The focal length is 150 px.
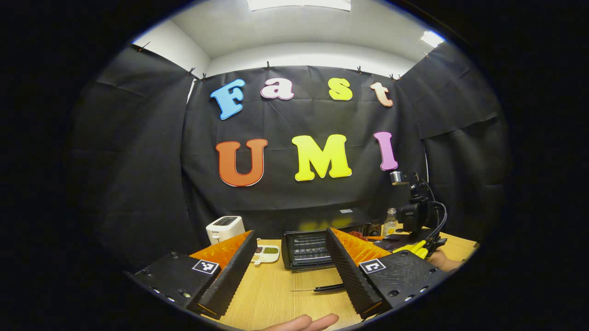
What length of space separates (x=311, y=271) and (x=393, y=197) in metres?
0.74

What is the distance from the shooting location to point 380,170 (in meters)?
0.80

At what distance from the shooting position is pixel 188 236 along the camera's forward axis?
1.977 ft

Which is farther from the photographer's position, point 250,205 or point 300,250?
point 250,205

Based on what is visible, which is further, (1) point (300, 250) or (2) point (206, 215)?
(2) point (206, 215)

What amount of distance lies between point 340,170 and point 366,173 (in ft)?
0.54

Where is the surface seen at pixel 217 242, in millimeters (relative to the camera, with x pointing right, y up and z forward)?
(-294, -333, 450)

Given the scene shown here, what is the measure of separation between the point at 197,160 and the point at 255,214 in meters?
0.47

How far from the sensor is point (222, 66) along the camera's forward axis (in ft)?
2.83

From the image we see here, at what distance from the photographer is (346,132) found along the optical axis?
84.1cm

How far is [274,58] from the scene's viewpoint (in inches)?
34.85

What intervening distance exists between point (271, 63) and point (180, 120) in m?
0.83

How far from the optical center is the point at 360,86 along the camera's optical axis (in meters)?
0.88

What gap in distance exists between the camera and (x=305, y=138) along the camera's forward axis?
2.679 feet

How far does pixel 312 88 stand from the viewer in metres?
0.85

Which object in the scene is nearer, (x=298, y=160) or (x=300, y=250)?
(x=300, y=250)

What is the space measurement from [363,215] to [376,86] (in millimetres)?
1114

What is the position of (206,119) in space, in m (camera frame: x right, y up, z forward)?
(-0.544, 0.347, 0.768)

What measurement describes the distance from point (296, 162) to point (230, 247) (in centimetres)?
71.1

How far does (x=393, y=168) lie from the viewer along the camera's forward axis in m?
0.79

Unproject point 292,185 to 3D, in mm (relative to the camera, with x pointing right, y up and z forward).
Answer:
(0, -111, 777)
